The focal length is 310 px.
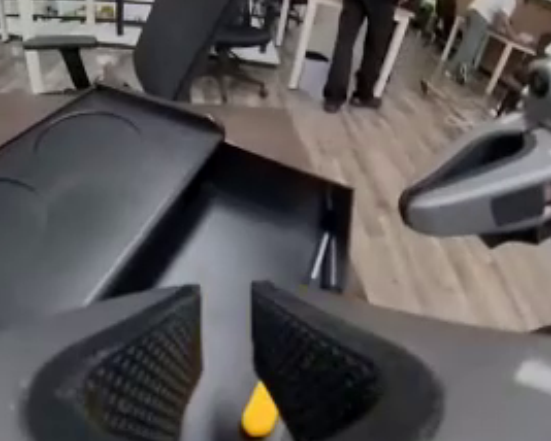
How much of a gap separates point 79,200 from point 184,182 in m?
0.071

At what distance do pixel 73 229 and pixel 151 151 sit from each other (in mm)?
85

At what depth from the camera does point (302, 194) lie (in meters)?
0.277

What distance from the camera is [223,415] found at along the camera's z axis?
0.593 ft

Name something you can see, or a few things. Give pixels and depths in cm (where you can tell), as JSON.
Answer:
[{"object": "yellow handle", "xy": [258, 411]}, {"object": "container", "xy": [250, 229], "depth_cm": 27.5}]

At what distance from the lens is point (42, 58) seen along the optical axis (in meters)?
1.753

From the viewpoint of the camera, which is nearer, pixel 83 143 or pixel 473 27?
pixel 83 143

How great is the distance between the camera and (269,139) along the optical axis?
1.254 feet

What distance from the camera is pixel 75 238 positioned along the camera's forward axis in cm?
15.6

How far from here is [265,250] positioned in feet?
0.875

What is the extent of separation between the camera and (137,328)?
0.080 meters

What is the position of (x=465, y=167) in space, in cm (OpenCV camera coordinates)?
(12.2, -2.8, 18.9)

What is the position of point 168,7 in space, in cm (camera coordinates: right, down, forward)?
(-26.6, -54.8, 64.3)

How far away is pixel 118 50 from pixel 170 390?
263.7cm

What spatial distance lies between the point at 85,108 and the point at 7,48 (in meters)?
2.820

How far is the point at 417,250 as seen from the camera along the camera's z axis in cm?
142.9

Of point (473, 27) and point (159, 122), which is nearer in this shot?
point (159, 122)

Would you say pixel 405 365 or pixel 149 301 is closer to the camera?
pixel 405 365
